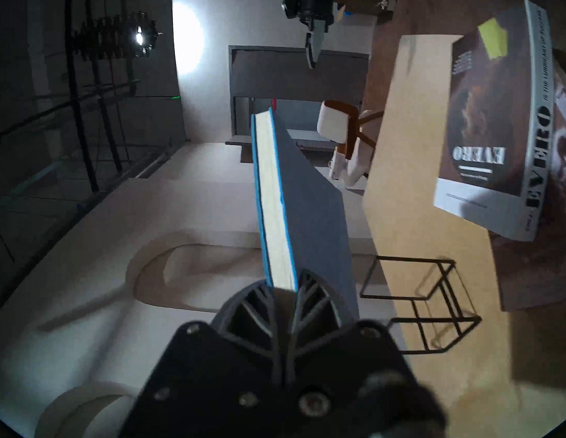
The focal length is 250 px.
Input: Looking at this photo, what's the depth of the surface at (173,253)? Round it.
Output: 2.2 metres
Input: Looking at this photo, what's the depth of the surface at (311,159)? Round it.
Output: 3.8 metres
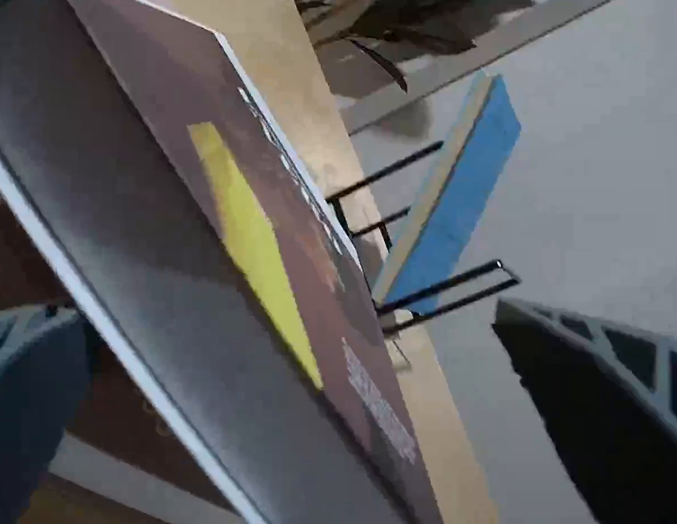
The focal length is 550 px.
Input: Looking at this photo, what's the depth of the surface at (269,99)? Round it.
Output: 0.5 metres
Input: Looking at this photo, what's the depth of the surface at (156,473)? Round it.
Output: 0.2 metres
